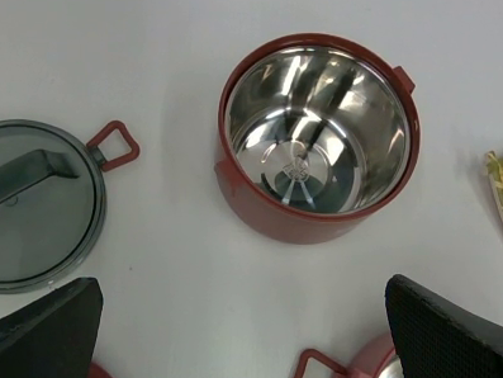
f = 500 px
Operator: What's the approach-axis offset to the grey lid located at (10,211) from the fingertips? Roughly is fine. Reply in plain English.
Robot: 17 centimeters along the approach axis.
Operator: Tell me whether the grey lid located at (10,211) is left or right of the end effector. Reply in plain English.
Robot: Left.
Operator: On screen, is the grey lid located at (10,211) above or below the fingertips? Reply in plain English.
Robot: In the photo, the grey lid located at (10,211) is above the fingertips.
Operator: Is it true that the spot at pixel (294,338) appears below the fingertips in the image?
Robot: Yes.
